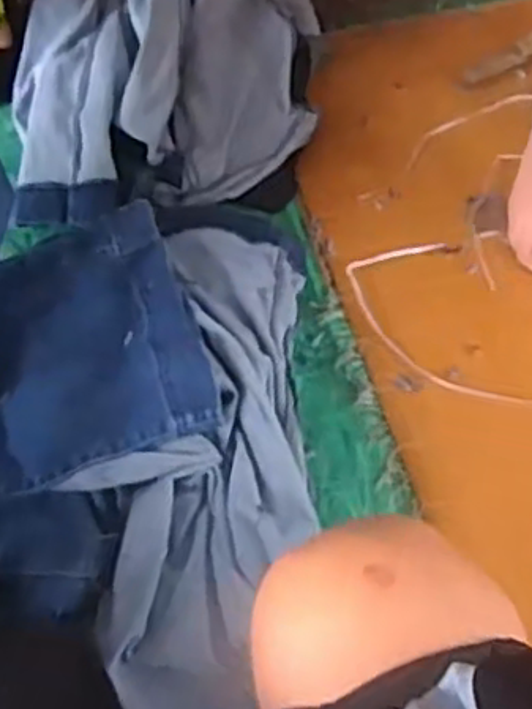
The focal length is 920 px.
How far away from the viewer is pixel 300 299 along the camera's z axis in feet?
2.977

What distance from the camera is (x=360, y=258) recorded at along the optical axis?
0.946 m

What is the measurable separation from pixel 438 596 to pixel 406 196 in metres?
0.714

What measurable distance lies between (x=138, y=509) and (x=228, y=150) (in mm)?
446

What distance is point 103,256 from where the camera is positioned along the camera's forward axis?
2.644 feet

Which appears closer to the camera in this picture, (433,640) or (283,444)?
(433,640)

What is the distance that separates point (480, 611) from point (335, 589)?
54 millimetres

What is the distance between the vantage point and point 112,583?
71.8 cm

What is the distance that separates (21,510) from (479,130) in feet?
2.173

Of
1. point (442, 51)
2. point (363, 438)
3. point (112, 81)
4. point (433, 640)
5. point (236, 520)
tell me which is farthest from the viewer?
point (442, 51)

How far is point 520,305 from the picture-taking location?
3.007 ft

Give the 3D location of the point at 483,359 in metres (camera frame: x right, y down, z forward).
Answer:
(0.210, 0.004, 0.887)

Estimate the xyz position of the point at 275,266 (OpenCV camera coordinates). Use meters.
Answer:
(0.009, -0.086, 0.893)

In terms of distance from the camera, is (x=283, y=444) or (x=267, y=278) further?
(x=267, y=278)

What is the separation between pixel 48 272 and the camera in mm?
806

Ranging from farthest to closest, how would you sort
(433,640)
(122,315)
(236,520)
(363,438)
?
(363,438) > (122,315) > (236,520) > (433,640)

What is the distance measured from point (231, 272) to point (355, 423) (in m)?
0.181

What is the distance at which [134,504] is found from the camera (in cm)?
73.3

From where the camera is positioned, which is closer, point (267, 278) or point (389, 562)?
point (389, 562)

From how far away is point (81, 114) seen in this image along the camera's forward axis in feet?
3.306

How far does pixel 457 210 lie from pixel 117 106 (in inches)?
15.22

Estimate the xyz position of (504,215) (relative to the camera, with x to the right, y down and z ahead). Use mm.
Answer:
(255, -149, 975)

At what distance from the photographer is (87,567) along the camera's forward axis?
0.723 meters
